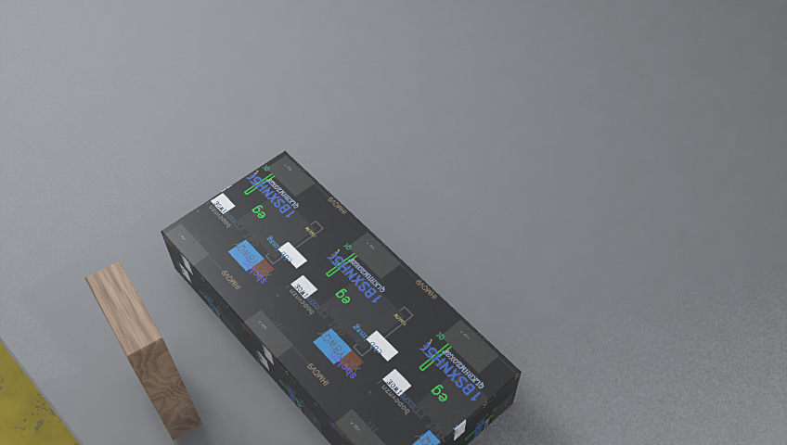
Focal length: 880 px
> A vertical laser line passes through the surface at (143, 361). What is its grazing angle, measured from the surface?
0 degrees
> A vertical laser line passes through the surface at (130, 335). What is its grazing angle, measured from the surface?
90 degrees
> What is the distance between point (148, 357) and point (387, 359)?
15.1 centimeters
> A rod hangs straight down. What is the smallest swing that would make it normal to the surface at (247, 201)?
0 degrees
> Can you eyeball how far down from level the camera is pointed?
55 degrees
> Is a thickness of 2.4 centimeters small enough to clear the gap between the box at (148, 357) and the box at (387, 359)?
Yes
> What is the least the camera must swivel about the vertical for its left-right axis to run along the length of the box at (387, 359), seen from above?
48 degrees
